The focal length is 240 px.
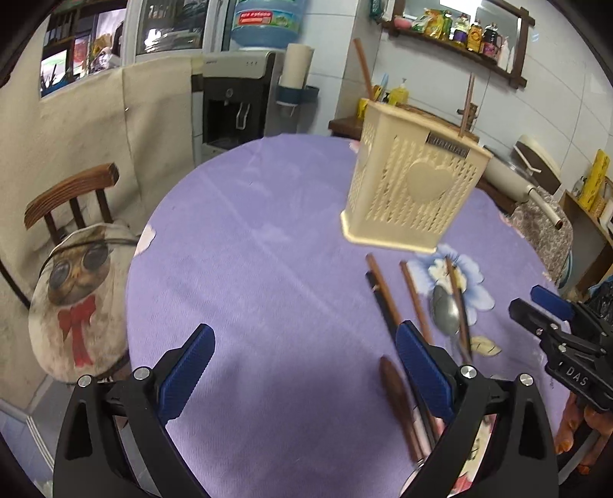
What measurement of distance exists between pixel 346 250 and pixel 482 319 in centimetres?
19.1

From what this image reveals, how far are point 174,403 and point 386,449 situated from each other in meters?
0.146

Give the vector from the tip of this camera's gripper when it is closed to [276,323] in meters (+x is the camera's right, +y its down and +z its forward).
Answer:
(-0.024, 0.019, 0.054)

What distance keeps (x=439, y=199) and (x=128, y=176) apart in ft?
3.047

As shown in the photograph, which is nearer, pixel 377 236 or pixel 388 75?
pixel 377 236

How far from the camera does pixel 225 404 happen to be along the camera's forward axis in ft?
0.433

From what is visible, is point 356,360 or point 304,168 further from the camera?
point 304,168

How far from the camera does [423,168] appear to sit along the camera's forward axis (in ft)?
0.653

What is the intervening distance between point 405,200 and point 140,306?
0.933 feet

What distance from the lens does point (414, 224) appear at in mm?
254

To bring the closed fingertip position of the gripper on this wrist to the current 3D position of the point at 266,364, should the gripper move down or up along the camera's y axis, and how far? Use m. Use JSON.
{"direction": "down", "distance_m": 0.044}

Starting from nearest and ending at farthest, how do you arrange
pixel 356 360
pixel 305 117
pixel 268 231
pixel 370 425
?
pixel 370 425 < pixel 356 360 < pixel 268 231 < pixel 305 117

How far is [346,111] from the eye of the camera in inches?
35.12

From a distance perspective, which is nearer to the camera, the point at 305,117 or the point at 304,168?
the point at 304,168

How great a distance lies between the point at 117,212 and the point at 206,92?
58.0 cm

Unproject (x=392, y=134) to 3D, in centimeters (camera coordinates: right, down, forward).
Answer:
(7.7, -11.0, 17.8)

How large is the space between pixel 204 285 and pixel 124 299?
20.1cm

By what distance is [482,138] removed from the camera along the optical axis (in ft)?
2.754

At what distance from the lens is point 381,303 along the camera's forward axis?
21.1 centimetres

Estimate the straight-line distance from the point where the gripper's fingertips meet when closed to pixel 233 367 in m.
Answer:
0.073

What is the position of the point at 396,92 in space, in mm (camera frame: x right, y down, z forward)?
(445, -815, 888)

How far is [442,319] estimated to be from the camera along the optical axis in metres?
0.201

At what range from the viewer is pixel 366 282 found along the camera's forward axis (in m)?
0.232

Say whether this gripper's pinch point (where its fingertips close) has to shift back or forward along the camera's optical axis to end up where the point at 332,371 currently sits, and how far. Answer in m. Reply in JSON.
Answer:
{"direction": "forward", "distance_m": 0.032}

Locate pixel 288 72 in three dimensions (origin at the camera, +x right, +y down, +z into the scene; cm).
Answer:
(-5.9, -61.5, 59.9)

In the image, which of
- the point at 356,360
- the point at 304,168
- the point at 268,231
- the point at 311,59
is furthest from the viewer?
the point at 311,59

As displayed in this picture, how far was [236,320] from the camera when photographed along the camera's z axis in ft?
0.593
